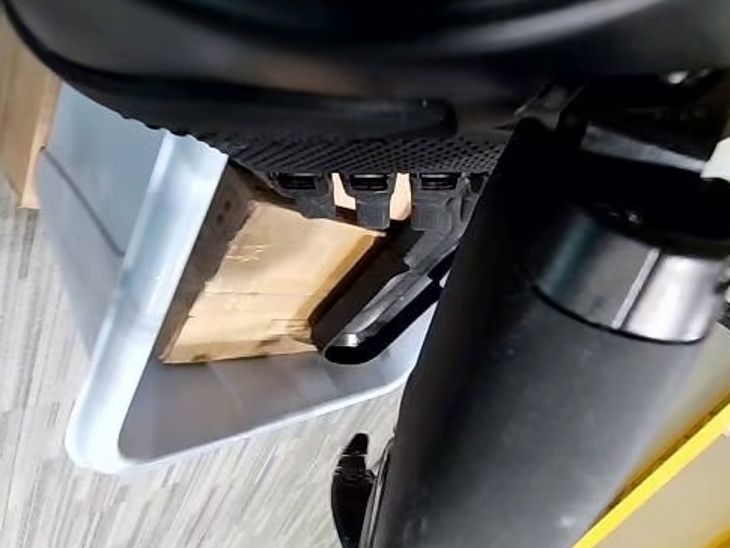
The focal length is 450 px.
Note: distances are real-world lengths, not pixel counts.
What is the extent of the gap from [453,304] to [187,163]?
197 millimetres

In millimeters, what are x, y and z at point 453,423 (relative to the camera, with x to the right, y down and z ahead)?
(14, 24, 71)

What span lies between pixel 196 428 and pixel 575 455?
37.5cm

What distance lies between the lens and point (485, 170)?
0.270 ft

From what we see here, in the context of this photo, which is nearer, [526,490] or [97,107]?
[526,490]

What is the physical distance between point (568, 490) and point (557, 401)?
0.055ft

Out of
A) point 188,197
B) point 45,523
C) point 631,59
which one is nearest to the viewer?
point 631,59

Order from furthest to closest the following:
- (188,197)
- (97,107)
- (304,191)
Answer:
(97,107), (188,197), (304,191)

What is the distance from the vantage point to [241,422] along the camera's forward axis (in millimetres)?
413

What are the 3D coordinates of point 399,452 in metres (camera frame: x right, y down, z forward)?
(0.007, 0.034, 0.087)

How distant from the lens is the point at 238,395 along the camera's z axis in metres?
0.43

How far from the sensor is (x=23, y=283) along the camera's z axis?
2.243 ft

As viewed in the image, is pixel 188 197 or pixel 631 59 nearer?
pixel 631 59

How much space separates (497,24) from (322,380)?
0.49 meters

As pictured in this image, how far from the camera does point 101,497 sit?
1109 mm

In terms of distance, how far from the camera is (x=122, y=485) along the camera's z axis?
44.38 inches

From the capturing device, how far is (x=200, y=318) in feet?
1.28

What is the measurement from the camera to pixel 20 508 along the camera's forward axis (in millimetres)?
972

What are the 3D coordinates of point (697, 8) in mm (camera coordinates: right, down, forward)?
(32, -25, 40)

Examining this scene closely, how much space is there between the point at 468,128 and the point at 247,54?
0.03m

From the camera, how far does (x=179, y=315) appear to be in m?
0.39

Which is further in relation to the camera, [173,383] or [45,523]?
[45,523]

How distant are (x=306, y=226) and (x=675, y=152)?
350 mm
